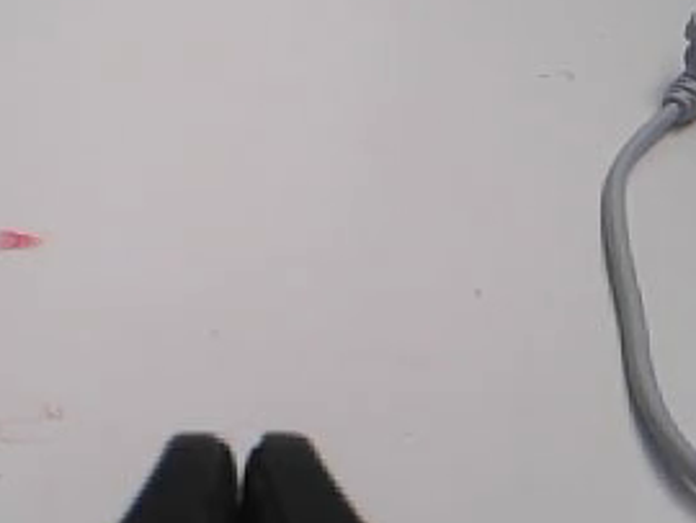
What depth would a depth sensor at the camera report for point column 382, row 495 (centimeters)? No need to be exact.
about 37 cm
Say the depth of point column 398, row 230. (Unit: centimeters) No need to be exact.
about 48 cm
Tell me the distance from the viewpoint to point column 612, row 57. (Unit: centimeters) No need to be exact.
about 59 cm
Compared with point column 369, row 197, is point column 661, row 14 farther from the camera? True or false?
true
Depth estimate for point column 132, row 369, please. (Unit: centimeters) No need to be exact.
about 41 cm
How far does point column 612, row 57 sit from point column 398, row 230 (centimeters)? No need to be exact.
about 17 cm
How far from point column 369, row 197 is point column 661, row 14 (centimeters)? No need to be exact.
about 22 cm
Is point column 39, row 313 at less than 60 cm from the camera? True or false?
true
